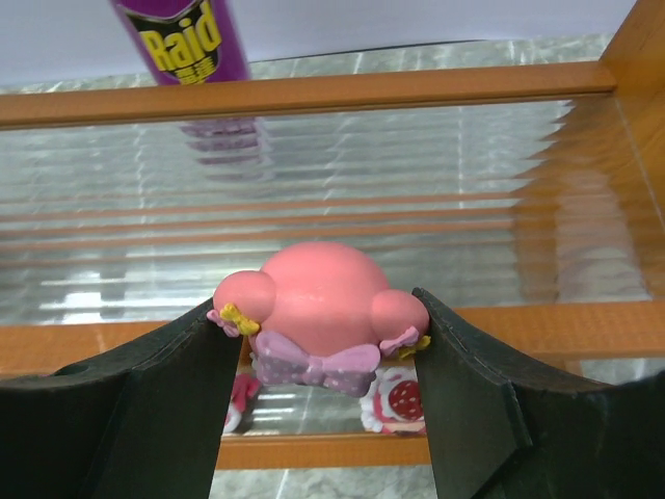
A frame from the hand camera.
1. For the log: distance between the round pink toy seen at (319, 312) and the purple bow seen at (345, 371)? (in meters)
0.015 m
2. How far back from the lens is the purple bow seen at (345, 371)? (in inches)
3.7 in
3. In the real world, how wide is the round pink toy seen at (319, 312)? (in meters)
0.041 m
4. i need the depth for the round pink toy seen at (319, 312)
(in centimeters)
9.8 cm
